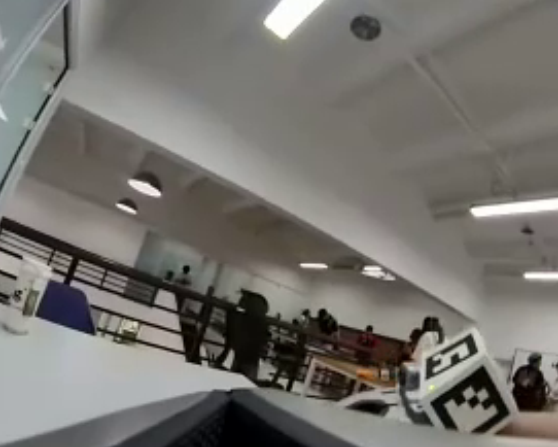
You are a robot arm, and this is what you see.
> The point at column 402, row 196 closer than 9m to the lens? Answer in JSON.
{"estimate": true}
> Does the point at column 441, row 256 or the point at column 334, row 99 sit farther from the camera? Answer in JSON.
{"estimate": "point at column 441, row 256"}
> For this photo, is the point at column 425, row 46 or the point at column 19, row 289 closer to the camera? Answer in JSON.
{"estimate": "point at column 19, row 289"}
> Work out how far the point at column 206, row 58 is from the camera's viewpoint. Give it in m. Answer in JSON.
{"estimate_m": 3.1}
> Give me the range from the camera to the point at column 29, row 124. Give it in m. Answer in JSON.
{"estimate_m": 1.9}
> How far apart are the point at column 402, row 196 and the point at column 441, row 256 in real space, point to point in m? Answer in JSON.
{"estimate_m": 1.4}
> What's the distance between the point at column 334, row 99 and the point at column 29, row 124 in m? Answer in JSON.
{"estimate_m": 3.3}
